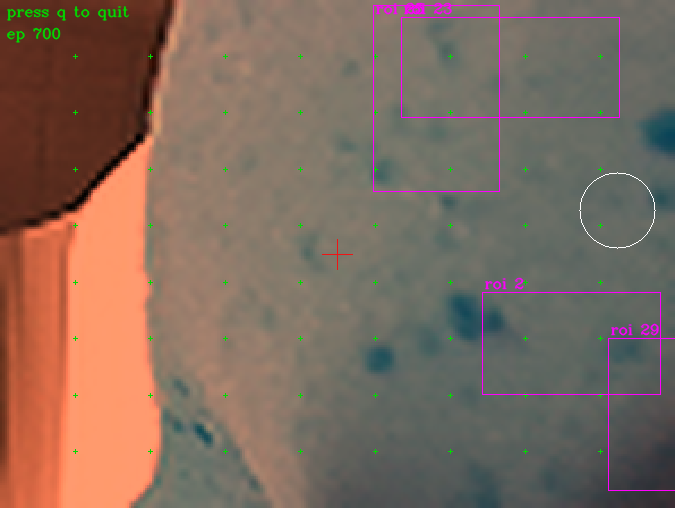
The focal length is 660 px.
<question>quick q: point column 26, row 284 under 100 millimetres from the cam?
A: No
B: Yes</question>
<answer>A</answer>
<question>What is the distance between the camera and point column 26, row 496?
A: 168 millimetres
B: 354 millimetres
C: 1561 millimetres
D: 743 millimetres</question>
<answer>B</answer>
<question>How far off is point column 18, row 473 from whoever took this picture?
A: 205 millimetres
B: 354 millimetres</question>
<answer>B</answer>
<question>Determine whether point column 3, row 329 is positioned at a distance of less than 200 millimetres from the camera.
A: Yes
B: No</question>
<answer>B</answer>
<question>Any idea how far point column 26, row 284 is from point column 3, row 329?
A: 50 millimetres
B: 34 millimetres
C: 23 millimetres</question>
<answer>B</answer>
